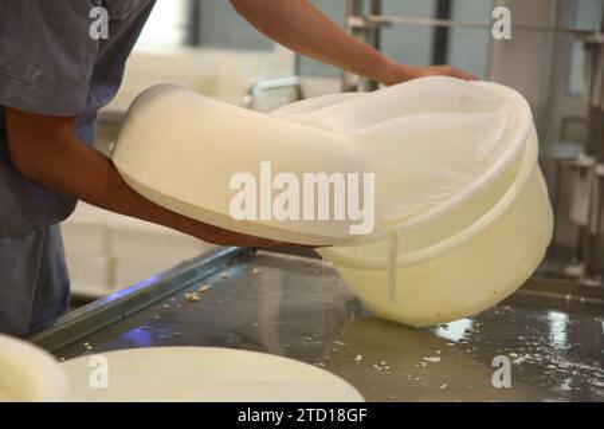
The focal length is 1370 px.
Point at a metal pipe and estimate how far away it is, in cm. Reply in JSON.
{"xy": [457, 24], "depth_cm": 280.3}
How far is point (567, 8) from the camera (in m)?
2.933
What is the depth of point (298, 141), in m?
1.462
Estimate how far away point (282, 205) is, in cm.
148.3
